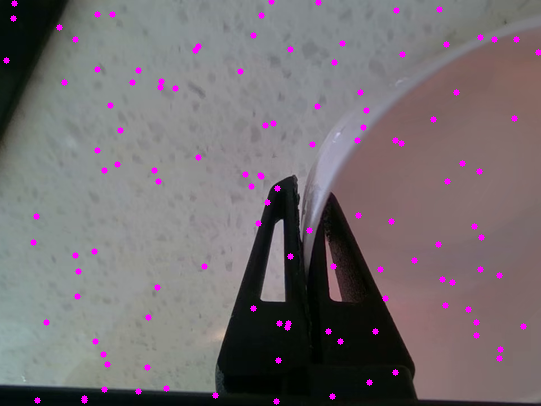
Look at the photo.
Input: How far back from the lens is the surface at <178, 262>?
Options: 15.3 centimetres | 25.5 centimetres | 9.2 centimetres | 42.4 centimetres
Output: 15.3 centimetres
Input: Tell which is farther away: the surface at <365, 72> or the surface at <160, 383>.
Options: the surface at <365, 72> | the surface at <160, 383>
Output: the surface at <160, 383>
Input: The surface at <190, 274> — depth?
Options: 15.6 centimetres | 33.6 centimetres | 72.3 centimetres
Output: 15.6 centimetres
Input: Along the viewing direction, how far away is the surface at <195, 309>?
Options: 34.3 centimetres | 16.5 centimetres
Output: 16.5 centimetres
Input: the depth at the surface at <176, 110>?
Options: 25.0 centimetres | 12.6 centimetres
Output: 12.6 centimetres
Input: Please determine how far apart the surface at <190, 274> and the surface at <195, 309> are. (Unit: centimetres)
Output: 2.0 centimetres
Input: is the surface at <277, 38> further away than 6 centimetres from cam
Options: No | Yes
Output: Yes
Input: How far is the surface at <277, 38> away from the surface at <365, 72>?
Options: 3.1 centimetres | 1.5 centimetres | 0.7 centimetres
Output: 3.1 centimetres
